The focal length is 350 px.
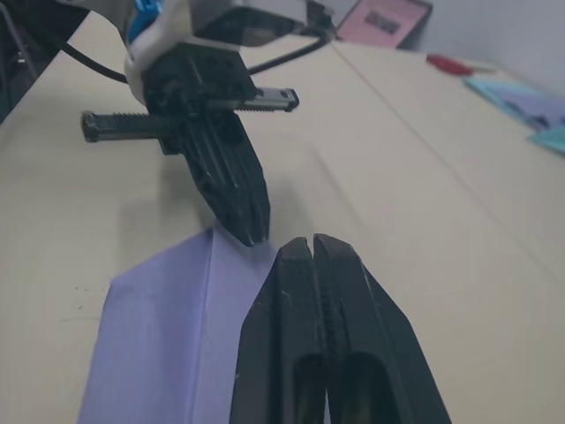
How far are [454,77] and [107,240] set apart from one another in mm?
593

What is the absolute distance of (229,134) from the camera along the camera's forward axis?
17.5cm

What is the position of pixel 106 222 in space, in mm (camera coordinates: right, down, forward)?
(-96, 7, 188)

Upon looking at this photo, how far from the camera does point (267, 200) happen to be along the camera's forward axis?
0.573 ft

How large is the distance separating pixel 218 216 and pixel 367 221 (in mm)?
115

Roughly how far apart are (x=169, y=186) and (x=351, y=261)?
0.167 meters

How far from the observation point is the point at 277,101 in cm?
22.5

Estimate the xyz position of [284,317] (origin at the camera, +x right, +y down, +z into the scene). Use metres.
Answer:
(0.000, 0.019, 0.063)

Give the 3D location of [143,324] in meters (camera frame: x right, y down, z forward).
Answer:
(-0.063, 0.051, 0.155)

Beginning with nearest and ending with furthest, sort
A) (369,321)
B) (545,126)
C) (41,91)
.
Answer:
(369,321), (41,91), (545,126)

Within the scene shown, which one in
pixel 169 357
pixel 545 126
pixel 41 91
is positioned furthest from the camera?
pixel 545 126

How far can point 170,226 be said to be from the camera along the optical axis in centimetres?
19.2

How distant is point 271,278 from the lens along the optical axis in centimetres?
7.7

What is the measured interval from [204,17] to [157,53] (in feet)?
0.135

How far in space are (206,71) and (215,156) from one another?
40 mm

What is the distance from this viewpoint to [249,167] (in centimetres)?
17.3

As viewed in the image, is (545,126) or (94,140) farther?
(545,126)

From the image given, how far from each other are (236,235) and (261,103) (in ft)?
0.291

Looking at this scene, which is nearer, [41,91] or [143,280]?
[143,280]

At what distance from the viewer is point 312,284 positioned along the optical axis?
71mm

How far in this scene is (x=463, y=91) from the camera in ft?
1.722

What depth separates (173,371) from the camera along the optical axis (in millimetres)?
145

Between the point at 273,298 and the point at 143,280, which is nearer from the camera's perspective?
the point at 273,298
